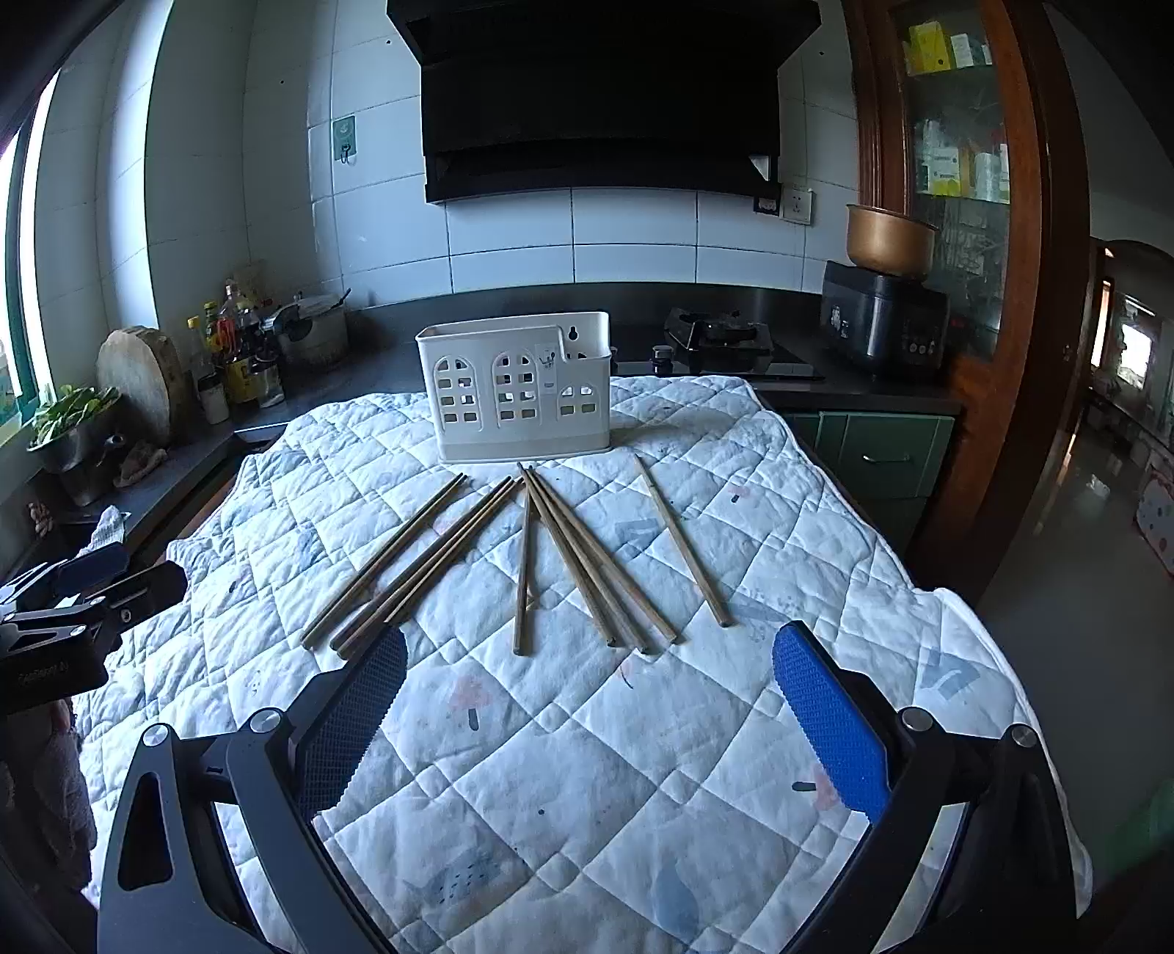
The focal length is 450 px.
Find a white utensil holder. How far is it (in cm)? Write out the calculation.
Location: (515, 389)
Opposite edges: (428, 394), (609, 381)
Span in pixels = √((609 - 428)² + (394 - 381)²) = 181 px
True span ≈ 18.8 cm
Depth = focal length × true span / span in pixels = 450 × 18.8 / 181 = 46.7 cm
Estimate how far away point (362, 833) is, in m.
0.16
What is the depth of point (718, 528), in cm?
37.1
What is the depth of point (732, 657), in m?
0.26
